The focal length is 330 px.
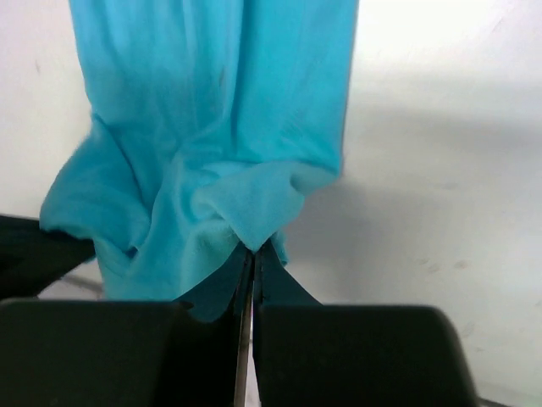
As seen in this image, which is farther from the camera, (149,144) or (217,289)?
(149,144)

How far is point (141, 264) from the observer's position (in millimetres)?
198

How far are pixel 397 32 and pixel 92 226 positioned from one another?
187 mm

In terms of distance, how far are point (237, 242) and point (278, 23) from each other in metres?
0.12

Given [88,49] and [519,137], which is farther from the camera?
[88,49]

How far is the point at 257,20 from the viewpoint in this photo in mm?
181

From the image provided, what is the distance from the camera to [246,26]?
182 mm

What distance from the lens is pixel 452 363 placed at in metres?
0.03

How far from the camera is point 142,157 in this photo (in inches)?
9.08

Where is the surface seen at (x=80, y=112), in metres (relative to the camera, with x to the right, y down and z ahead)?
(-0.147, -0.074, 0.252)

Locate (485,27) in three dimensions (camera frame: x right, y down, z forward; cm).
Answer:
(10.0, -8.5, 15.3)

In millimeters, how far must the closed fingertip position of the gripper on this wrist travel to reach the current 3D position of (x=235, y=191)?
29

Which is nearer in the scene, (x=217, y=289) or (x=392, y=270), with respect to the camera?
(x=217, y=289)

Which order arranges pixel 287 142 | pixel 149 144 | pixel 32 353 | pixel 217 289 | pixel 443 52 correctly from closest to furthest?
pixel 32 353 < pixel 217 289 < pixel 443 52 < pixel 287 142 < pixel 149 144

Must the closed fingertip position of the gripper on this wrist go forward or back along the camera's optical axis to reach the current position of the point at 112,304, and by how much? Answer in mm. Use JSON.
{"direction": "back", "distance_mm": 115}

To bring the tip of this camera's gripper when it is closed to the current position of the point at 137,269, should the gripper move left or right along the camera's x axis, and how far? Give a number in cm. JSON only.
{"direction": "left", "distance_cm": 7.3}

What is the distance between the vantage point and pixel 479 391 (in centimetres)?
23.6

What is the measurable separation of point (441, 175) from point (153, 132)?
18.5 cm

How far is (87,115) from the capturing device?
0.824 ft

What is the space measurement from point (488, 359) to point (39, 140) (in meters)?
0.39

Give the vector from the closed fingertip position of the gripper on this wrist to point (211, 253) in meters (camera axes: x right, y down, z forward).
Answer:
(-0.022, 0.005, 0.010)

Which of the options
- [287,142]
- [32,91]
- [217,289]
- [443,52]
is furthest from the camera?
[32,91]

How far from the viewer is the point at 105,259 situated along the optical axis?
0.19m

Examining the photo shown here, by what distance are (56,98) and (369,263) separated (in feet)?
0.87

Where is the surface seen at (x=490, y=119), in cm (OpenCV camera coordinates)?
(11.2, -4.5, 16.7)

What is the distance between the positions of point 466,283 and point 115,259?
21.4 centimetres

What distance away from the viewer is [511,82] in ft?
0.52
